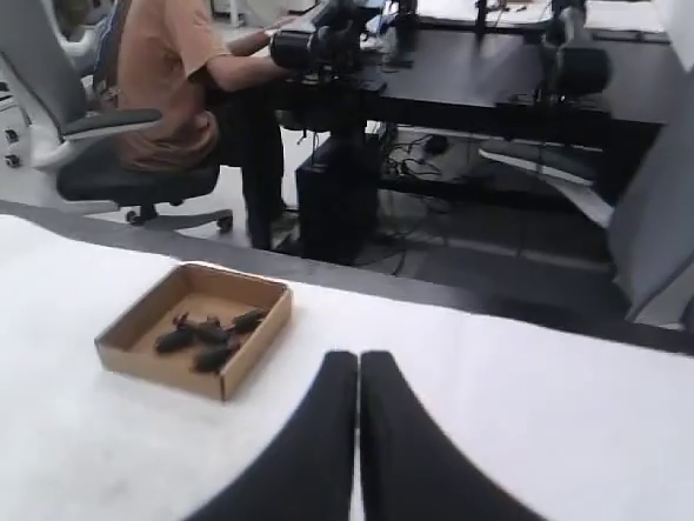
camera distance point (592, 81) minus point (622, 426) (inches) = 18.0
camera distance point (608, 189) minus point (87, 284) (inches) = 22.9
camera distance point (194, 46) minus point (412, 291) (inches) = 28.7
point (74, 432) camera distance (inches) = 21.1
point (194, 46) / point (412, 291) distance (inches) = 40.9
